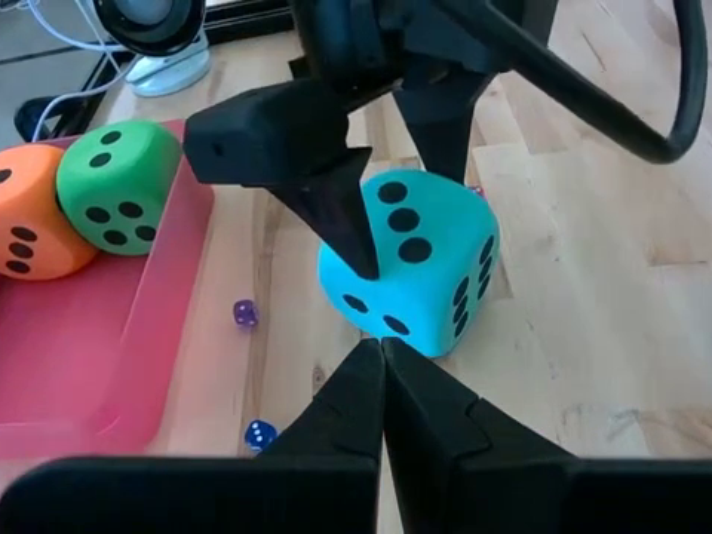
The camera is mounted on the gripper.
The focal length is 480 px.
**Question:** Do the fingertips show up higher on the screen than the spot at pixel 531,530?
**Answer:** Yes.

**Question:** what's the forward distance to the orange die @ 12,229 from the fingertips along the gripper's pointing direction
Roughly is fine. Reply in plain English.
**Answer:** It's 24 centimeters.

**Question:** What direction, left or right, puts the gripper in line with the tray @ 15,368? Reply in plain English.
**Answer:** Left, that's it.

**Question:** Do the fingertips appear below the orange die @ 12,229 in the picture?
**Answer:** Yes.

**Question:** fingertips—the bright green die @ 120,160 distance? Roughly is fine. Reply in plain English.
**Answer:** The fingertips are 30 centimeters from the bright green die @ 120,160.

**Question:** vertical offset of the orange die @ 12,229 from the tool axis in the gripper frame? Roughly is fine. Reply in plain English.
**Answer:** The TCP, moving up or down in the end effector's frame to center on the orange die @ 12,229, needs to go 3 centimeters down.

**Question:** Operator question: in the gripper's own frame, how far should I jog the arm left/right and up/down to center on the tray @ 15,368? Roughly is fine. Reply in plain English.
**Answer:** The alignment correction needed for the tray @ 15,368 in the end effector's frame is 24 centimeters left and 13 centimeters down.

